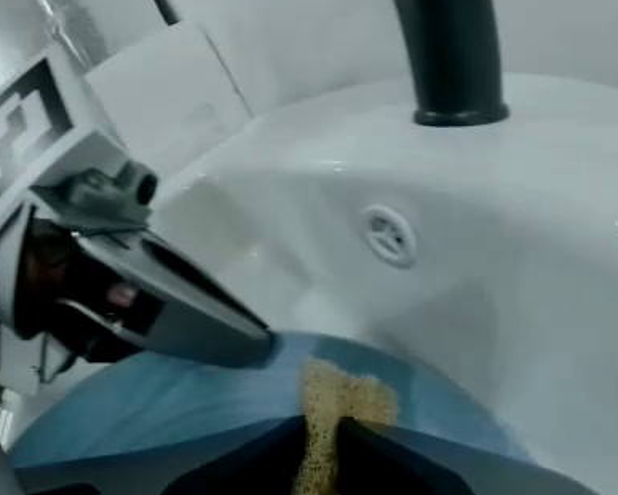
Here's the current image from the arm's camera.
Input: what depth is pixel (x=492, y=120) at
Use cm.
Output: 8.5 centimetres.
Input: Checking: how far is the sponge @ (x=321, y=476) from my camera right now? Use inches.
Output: 3.0 inches.
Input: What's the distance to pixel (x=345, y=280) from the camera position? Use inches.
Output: 6.1 inches.
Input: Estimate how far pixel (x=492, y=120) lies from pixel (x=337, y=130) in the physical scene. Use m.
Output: 0.092 metres.
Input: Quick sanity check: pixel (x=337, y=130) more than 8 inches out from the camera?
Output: No.
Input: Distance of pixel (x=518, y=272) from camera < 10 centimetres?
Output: Yes.
